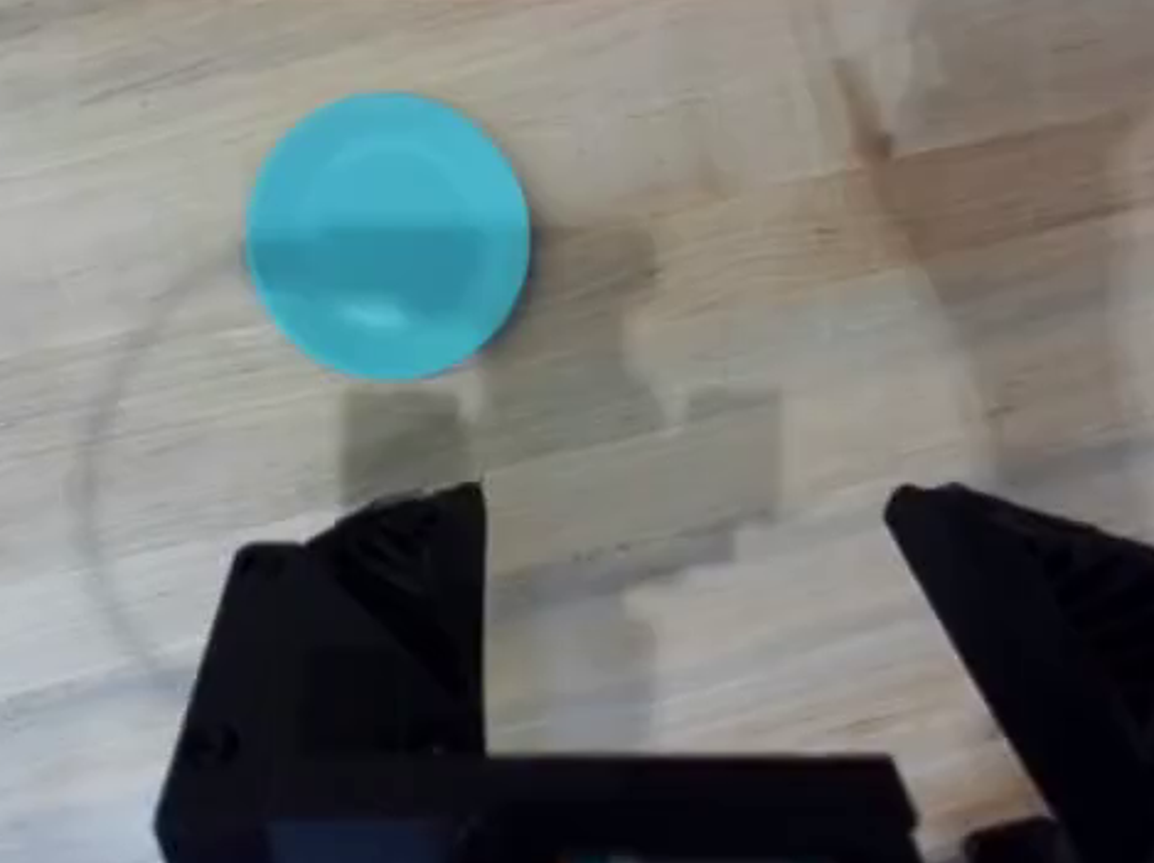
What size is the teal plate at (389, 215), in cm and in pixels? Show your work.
Real size ≈ 11.4 cm
Opposite edges: (388, 94), (388, 377)
Size in the image = 377 - 94 = 283 px
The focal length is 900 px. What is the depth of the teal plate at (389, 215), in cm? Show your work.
Distance from the camera = focal length · real size / size in the image = 900 · 11.4 / 283 = 36.3 cm
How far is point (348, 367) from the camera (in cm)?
37.3
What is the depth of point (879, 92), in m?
0.384
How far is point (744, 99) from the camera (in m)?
0.380
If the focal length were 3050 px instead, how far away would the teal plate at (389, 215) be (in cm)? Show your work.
Distance from the camera = focal length · real size / size in the image = 3050 · 11.4 / 283 = 122.9 cm
